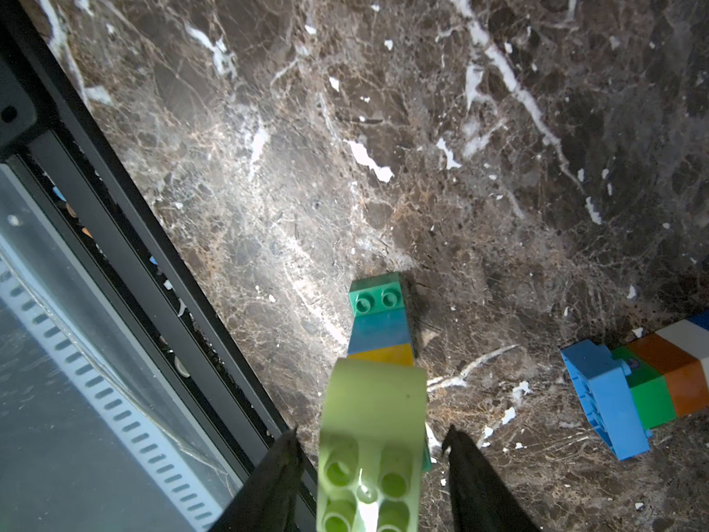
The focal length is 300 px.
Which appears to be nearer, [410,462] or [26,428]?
[410,462]

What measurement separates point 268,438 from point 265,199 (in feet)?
0.587

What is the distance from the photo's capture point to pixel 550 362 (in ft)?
0.649

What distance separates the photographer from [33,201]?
20.1 centimetres

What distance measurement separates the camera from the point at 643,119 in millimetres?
155

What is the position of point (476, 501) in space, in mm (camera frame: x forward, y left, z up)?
(65, -28, -50)

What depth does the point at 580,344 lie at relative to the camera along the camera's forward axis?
0.188 metres

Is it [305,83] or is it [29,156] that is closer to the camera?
[305,83]

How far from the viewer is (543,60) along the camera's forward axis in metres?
0.153

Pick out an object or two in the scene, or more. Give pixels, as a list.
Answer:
- light green brick (371,415)

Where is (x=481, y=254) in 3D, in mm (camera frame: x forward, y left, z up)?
(183, -80, 7)

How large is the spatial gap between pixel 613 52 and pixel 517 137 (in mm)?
57

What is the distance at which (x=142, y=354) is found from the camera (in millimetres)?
226

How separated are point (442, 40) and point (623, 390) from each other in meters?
0.209

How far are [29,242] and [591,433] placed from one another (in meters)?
0.412

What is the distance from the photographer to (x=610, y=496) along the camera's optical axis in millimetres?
224

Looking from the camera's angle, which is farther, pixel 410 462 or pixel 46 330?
pixel 46 330

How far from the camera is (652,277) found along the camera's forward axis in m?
0.176
